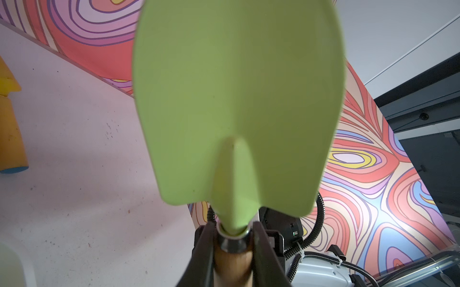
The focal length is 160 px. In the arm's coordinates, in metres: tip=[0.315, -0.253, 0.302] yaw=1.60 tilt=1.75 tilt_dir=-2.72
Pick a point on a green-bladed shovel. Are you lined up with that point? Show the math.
Green-bladed shovel: pixel (236, 99)
Going straight down, the gripper lands: below the picture
Offset right in the picture ≈ -0.058 m
Offset up in the picture ≈ -0.038 m (measured parallel to the ground, though from here the point appears above the landing spot)
Picture right, in the arm's axes = (cos(yaw), sin(yaw)) = (cos(1.60), sin(1.60)) = (-0.029, 1.000)
Picture up, in the arm's axes = (-sin(yaw), cos(yaw)) = (-1.000, -0.029)
Move = offset right · picture right + offset up · picture up = -0.058 · (-0.029, 1.000) + (-0.038) · (-1.000, -0.029) = (0.040, -0.057) m
Target = tip + move = (0.315, -0.253) + (0.040, -0.057) = (0.355, -0.310) m
Distance to move = √(0.040² + (-0.057)²) = 0.070 m
Lined up (within 0.02 m)? 0.070 ≥ 0.02, so no
